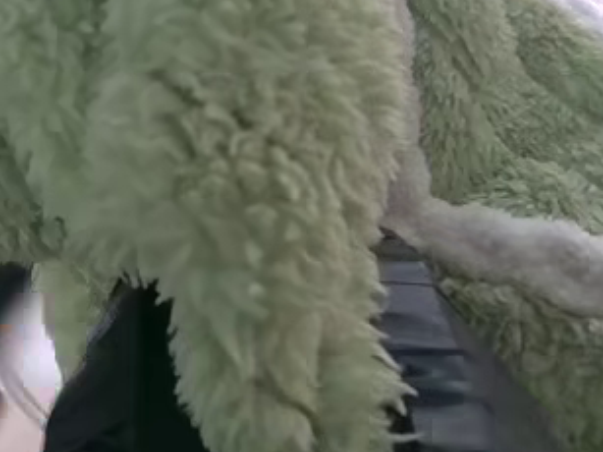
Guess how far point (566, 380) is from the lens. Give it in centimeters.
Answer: Approximately 9.1 centimeters
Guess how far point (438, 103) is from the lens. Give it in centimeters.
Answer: Approximately 11.0 centimeters
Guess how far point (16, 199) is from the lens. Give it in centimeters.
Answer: Approximately 7.6 centimeters
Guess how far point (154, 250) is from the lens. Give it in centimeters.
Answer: Approximately 6.0 centimeters
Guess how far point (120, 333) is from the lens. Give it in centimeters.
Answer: Approximately 6.4 centimeters
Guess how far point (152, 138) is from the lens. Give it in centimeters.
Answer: Approximately 5.8 centimeters
